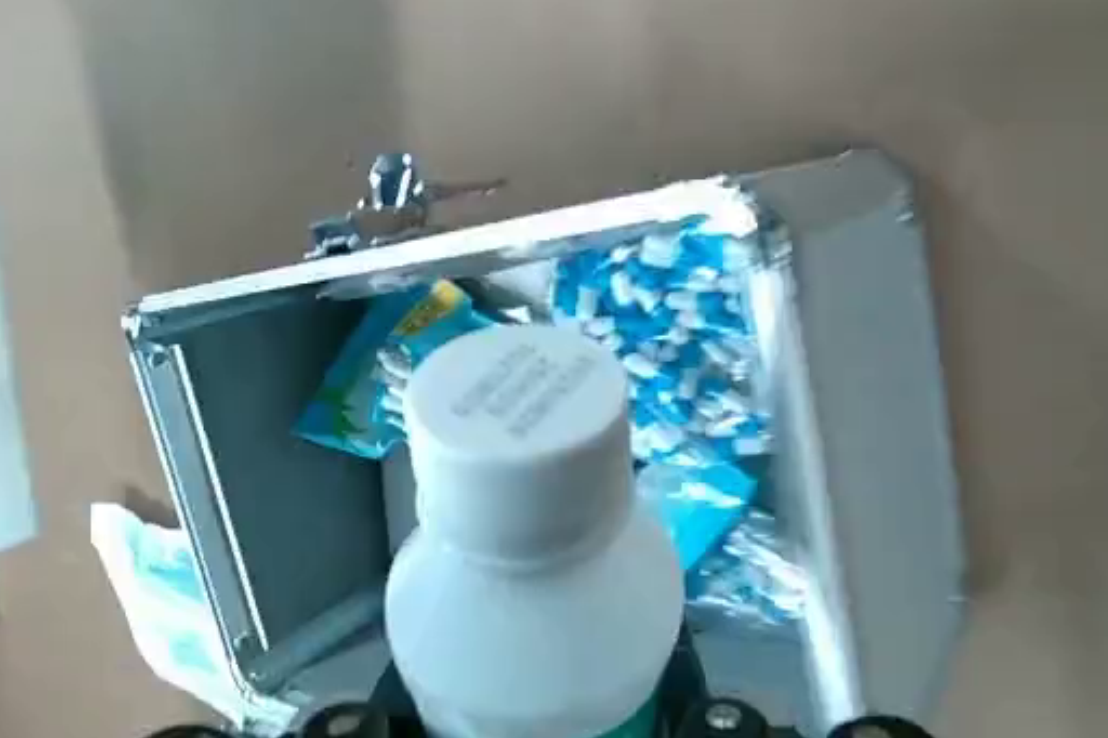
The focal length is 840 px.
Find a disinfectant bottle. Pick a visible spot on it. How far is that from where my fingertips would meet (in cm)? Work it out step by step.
Where the fingertips would meet: at (558, 641), depth ≈ 15.6 cm
Disinfectant bottle: at (537, 587), depth ≈ 10.6 cm
Forward = object depth - fingertip depth = 10.6 - 15.6 = -5.0 cm
Right of the fingertips ≈ 0.0 cm
Down from the fingertips ≈ -2.4 cm
Distance = √(forward² + right² + down²) = √((-5.0)² + 0.0² + (-2.4)²) = 5.5 cm
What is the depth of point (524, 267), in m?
0.338
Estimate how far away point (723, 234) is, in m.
0.162
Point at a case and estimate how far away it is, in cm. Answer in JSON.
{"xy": [295, 526], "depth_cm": 34.5}
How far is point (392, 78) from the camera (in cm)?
36.2
